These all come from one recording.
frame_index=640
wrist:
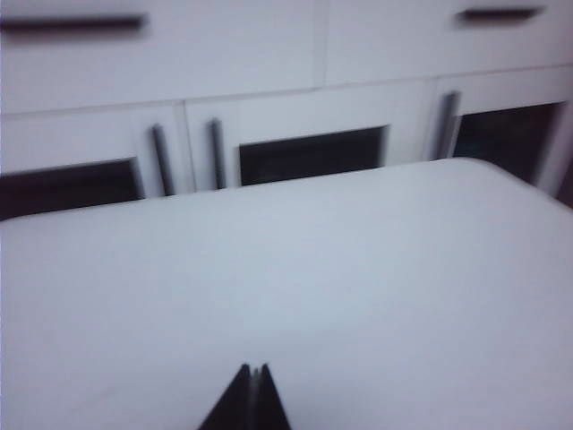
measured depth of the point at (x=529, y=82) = 73 centimeters
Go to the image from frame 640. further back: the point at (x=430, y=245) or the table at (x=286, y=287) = The point at (x=430, y=245)
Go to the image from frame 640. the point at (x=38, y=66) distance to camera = 46 centimeters
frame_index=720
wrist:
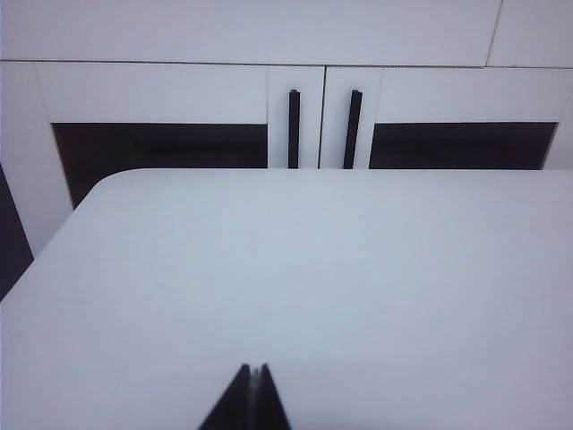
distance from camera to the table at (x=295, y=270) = 33 centimeters
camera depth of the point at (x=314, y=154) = 55 centimeters
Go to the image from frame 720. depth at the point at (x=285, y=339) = 26 centimeters
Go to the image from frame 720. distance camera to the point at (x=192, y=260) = 33 centimeters
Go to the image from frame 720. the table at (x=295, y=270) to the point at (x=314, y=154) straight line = 25 centimeters
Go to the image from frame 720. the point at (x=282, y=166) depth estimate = 55 centimeters
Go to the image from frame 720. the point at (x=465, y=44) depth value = 49 centimeters
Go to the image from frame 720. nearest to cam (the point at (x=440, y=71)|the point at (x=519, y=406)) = The point at (x=519, y=406)
